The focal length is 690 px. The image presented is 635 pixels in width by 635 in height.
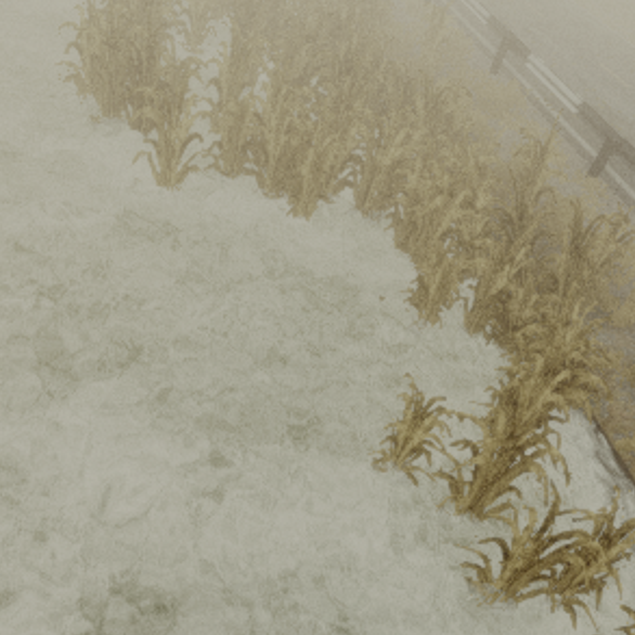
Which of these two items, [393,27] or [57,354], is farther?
[393,27]

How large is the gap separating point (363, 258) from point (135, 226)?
310 centimetres

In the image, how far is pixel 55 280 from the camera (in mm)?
7991

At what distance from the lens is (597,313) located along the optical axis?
9.35 m

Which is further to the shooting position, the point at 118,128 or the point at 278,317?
the point at 118,128

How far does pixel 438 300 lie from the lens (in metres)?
8.35

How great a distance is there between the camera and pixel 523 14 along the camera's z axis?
2145 cm

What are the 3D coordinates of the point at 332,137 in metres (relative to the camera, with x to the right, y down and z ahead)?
(0.23, -2.37, 9.32)

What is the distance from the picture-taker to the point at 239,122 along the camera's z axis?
31.9 ft

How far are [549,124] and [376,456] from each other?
10427mm

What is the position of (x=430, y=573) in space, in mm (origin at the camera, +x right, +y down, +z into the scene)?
(1044, 2341, 6186)

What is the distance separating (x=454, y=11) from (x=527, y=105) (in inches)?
231

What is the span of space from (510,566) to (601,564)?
0.72 m

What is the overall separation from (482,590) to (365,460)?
176 centimetres

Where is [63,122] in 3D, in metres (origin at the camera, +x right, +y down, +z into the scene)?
(-3.74, -2.89, 10.71)

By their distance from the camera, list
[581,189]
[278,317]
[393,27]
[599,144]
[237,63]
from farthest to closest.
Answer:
[393,27], [599,144], [581,189], [237,63], [278,317]

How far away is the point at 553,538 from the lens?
522 cm

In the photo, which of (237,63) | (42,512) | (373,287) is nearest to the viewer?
(42,512)

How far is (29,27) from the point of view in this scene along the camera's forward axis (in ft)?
42.5

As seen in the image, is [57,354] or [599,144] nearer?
[57,354]

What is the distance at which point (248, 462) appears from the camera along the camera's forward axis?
21.9 feet

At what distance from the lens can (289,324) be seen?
841 cm

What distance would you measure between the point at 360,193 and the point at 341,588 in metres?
6.07
